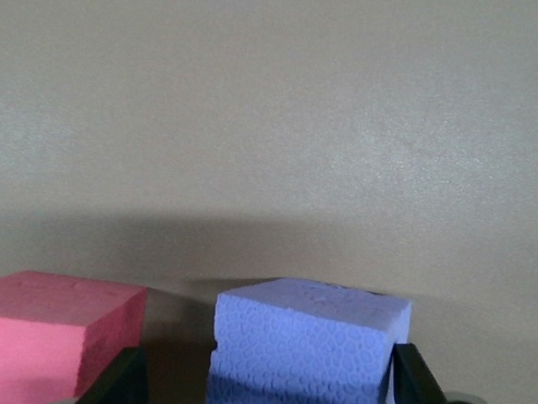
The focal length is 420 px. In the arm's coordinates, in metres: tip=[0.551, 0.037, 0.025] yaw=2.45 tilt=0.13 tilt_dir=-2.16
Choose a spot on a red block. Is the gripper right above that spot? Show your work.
Red block: pixel (33, 337)
Spot straight below the gripper: (271, 351)
Offset right in the picture ≈ -0.075 m
Offset up in the picture ≈ 0.014 m
Picture right, in the arm's axes = (cos(yaw), sin(yaw)) = (cos(2.45), sin(2.45)) = (-0.770, 0.638)
Picture up, in the arm's axes = (-sin(yaw), cos(yaw)) = (-0.638, -0.770)
Move = offset right × picture right + offset up × picture up = -0.075 × (-0.770, 0.638) + 0.014 × (-0.638, -0.770) = (0.049, -0.059) m
Goal = tip + move = (0.551, 0.037) + (0.049, -0.059) = (0.600, -0.022) m
Distance to move = √(0.049² + (-0.059)²) = 0.077 m
Lined up (within 0.02 m)? 0.077 ≥ 0.02, so no
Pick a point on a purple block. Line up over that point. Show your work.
Purple block: pixel (300, 386)
Spot straight below the gripper: (271, 351)
Offset right in the picture ≈ 0.011 m
Offset up in the picture ≈ -0.001 m
Picture right, in the arm's axes = (cos(yaw), sin(yaw)) = (cos(2.45), sin(2.45)) = (-0.770, 0.638)
Picture up, in the arm's axes = (-sin(yaw), cos(yaw)) = (-0.638, -0.770)
Move = offset right × picture right + offset up × picture up = 0.011 × (-0.770, 0.638) + (-0.001) × (-0.638, -0.770) = (-0.008, 0.008) m
Goal = tip + move = (0.551, 0.037) + (-0.008, 0.008) = (0.543, 0.045) m
Distance to move = √((-0.008)² + 0.008²) = 0.011 m
Lined up before the move (within 0.02 m)? 0.011 < 0.02, so yes
